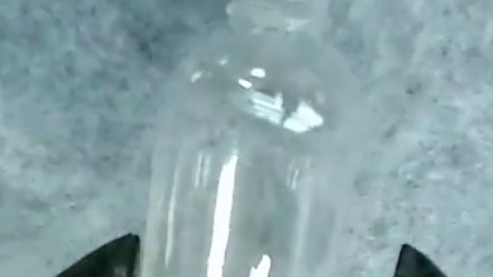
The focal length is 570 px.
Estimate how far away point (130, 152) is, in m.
0.141
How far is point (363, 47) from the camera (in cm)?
13.2
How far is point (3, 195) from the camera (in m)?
0.145
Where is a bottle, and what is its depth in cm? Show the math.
Position in the image: (255, 144)
Opposite edges: (151, 192), (336, 218)
Size in the image = sqrt((336 - 151)**2 + (218 - 192)**2) = 187 px
Physical size ~ 4.9 cm
Depth = focal length * physical size / size in the image = 570 * 4.9 / 187 = 14.9 cm
